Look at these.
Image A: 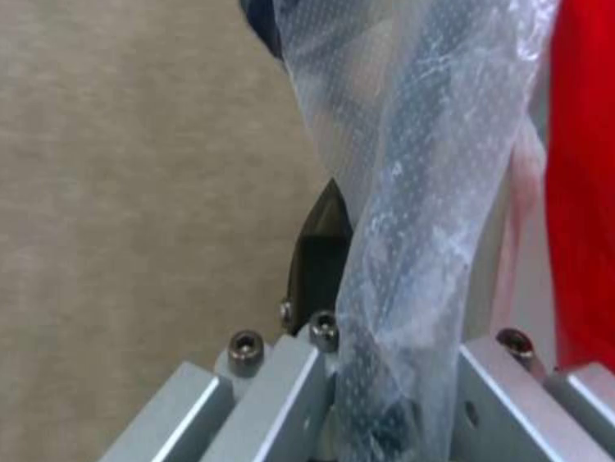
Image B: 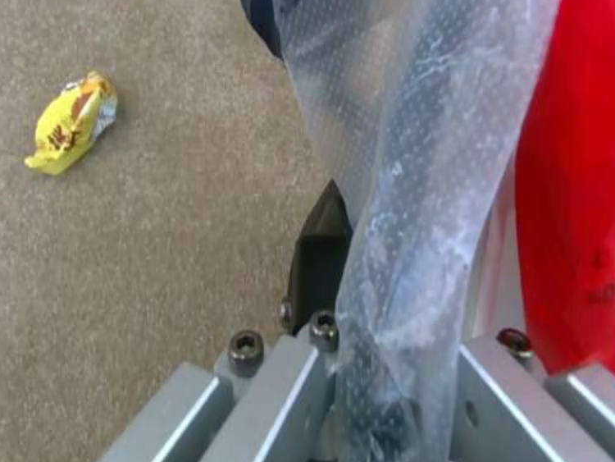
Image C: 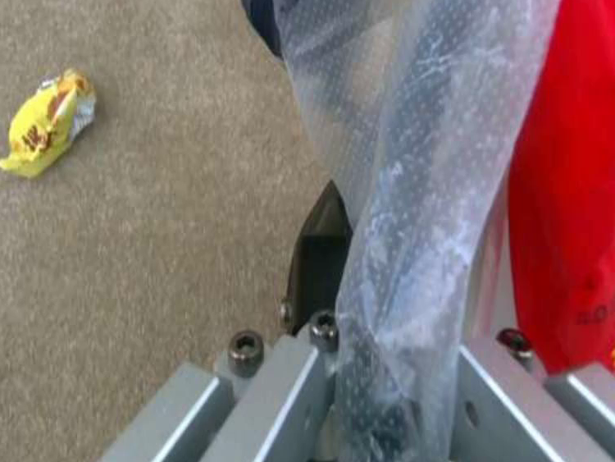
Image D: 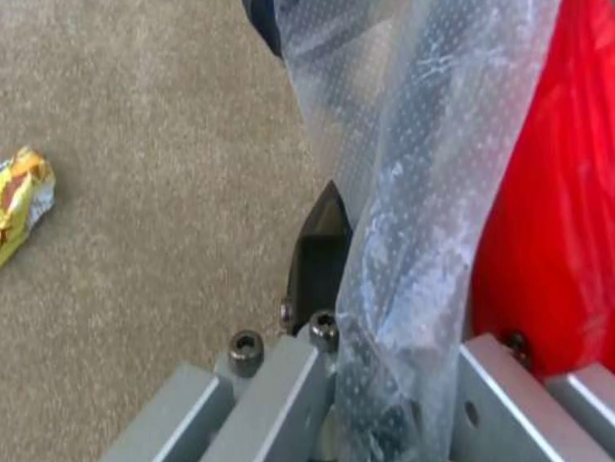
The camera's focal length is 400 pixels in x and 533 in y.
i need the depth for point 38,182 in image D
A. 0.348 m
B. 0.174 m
A
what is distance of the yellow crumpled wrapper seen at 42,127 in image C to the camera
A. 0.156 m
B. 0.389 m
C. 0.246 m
B
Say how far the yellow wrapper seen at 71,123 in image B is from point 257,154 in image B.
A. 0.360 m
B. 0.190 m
B
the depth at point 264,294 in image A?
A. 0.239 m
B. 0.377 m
B
